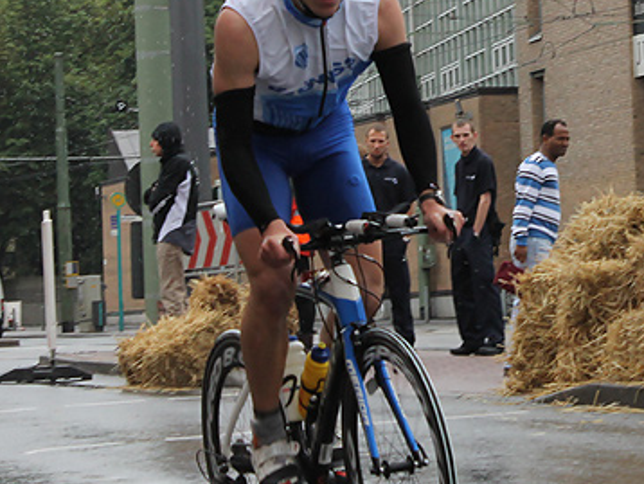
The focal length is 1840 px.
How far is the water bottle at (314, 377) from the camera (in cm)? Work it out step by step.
Endpoints: (321, 345), (303, 419)
Actual size ≈ 22.1 cm
Apparent size = √((321 − 303)² + (419 − 345)²) = 76 px
Distance = focal length × actual size ÷ apparent size = 1840 × 22.1 ÷ 76 = 535.1 cm
